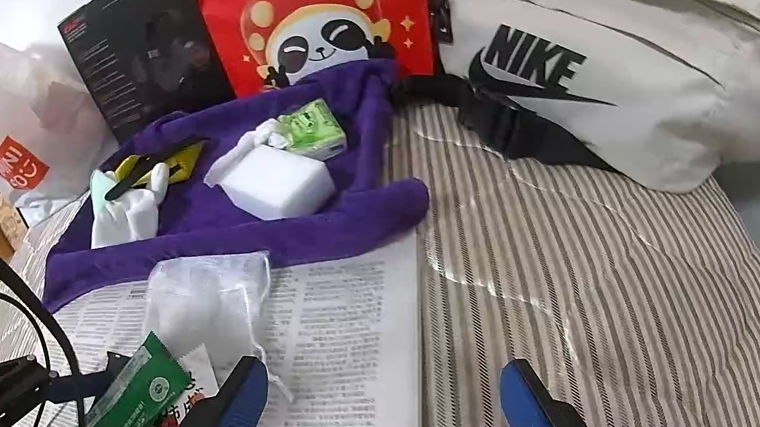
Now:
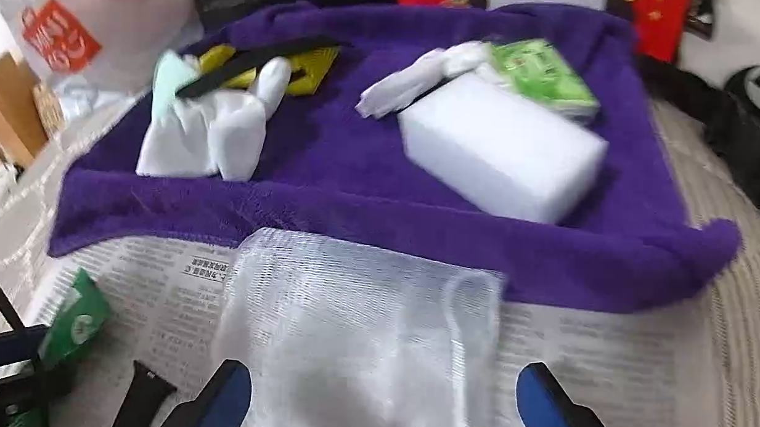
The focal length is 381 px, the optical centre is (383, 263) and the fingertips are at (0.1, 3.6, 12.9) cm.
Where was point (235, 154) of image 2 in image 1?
[143, 227]
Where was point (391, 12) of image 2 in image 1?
[229, 107]
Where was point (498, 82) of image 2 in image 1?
[281, 142]
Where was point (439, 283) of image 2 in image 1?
[236, 265]
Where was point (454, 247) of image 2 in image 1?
[246, 244]
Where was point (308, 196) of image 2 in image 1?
[173, 238]
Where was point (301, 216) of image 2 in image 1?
[174, 249]
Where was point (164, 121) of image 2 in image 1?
[102, 216]
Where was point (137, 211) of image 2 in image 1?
[95, 272]
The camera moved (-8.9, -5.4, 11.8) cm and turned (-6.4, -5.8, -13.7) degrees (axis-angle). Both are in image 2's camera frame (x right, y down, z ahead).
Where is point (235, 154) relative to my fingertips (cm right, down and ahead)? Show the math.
In image 1: (143, 227)
Lens distortion: too large to triangulate
Depth ≈ 17.8 cm
Right of the camera ≈ -7.6 cm
Down from the camera ≈ -5.6 cm
From the fingertips = (right, down, depth) - fingertips = (-7.6, -5.6, 17.8) - (0.1, 3.6, 12.9) = (-7.7, -9.2, 4.9) cm
If I closed now, would that point be between the fingertips? no
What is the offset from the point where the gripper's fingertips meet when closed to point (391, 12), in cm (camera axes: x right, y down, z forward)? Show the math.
In image 1: (229, 107)
Lens distortion: too large to triangulate
Depth ≈ 24.2 cm
Right of the camera ≈ 0.6 cm
Down from the camera ≈ -19.1 cm
From the fingertips = (right, down, depth) - fingertips = (0.6, -19.1, 24.2) - (0.1, 3.6, 12.9) = (0.5, -22.7, 11.3) cm
If I closed now, would that point be between the fingertips? no
